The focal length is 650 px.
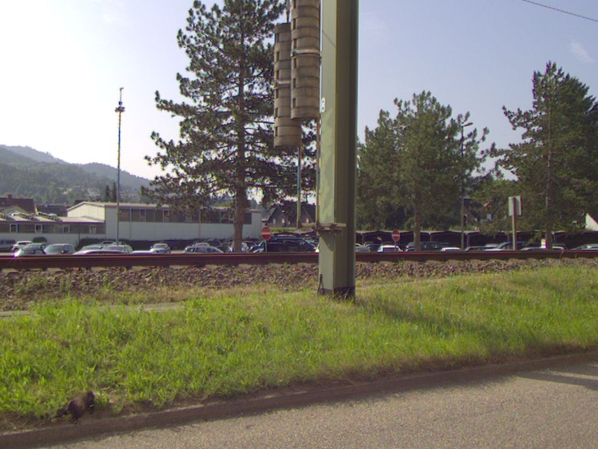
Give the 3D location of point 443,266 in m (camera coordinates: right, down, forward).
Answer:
(2.62, 0.75, 12.50)

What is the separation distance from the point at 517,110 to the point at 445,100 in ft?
28.8

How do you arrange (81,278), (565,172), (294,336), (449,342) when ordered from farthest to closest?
1. (565,172)
2. (81,278)
3. (449,342)
4. (294,336)

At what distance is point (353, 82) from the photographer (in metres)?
9.18

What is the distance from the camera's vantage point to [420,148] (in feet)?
107

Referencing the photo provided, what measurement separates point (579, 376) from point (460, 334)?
1.19 m

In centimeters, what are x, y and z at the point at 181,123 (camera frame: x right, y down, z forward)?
(-455, -374, 2471)

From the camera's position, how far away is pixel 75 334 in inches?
224

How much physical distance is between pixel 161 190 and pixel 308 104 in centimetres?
2326

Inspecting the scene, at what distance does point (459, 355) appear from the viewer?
283 inches

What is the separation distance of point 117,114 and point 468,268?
52099mm

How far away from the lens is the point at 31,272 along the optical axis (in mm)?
7944

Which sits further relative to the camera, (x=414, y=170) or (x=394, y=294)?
(x=414, y=170)

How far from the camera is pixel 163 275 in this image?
9.02 m

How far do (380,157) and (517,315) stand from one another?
27.3 metres

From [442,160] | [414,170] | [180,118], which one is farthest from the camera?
[442,160]

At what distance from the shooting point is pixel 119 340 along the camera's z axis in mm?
5928

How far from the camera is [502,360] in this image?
7484 mm

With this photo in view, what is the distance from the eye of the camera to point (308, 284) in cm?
955

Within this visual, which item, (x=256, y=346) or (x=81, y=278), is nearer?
(x=256, y=346)

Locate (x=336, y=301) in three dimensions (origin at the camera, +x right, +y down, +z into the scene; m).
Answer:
(0.47, 0.97, 8.64)

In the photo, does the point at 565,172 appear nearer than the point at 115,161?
Yes

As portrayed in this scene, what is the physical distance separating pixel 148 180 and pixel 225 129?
207 inches
